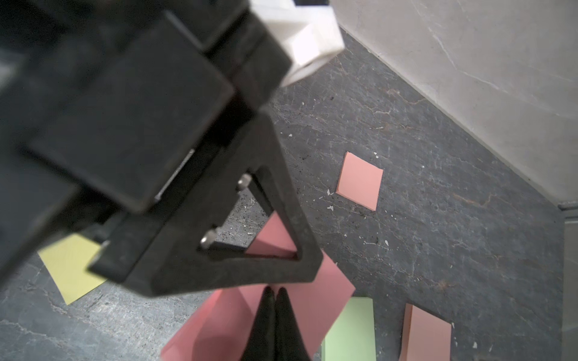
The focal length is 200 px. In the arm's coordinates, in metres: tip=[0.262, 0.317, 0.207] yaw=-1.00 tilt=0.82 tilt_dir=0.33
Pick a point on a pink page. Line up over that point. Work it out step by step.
Pink page: at (217, 337)
Spot straight below the gripper: (243, 268)
Gap right in the image: about -0.027 m
Gap up in the image: about -0.014 m
Image right, in the arm's axes = (cos(yaw), sin(yaw)) = (cos(-1.00), sin(-1.00)) = (0.540, -0.841)
Image up, in the arm's axes = (-sin(yaw), cos(yaw)) = (0.841, 0.540)
Move = gap right * image right + gap up * image up = -0.027 * (0.540, -0.841) + (-0.014) * (0.841, 0.540) = (-0.026, 0.015) m
New position = tip + move = (0.262, 0.317) + (-0.026, 0.015) = (0.236, 0.332) m
Distance to move = sqrt((-0.026)^2 + 0.015^2) = 0.030 m
Lined up already (within 0.02 m)? 0.030 >= 0.02, so no
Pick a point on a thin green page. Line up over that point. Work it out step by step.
Thin green page: at (348, 344)
Spot straight below the gripper: (243, 268)
Gap right in the image: about 0.147 m
Gap up in the image: about -0.091 m
Image right, in the arm's axes = (cos(yaw), sin(yaw)) = (cos(-1.00), sin(-1.00)) = (0.540, -0.841)
Image up, in the arm's axes = (-sin(yaw), cos(yaw)) = (0.841, 0.540)
Move = gap right * image right + gap up * image up = 0.147 * (0.540, -0.841) + (-0.091) * (0.841, 0.540) = (0.003, -0.173) m
New position = tip + move = (0.262, 0.317) + (0.003, -0.173) = (0.265, 0.144) m
Distance to move = sqrt(0.003^2 + (-0.173)^2) = 0.173 m
Lined up already (within 0.02 m)? 0.173 >= 0.02, so no
